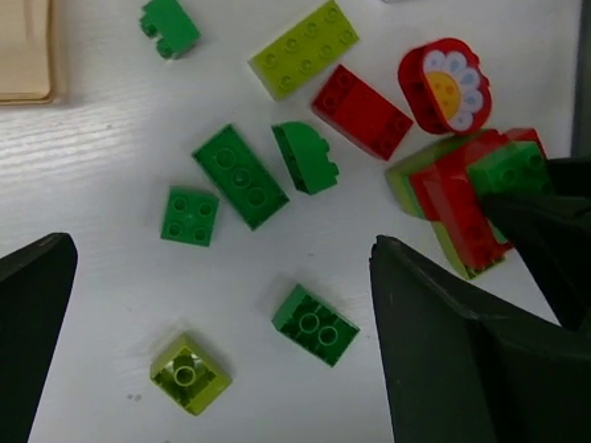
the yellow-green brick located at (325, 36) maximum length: 66 millimetres.
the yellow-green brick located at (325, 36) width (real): 32 millimetres.
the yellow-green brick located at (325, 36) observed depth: 321 millimetres.
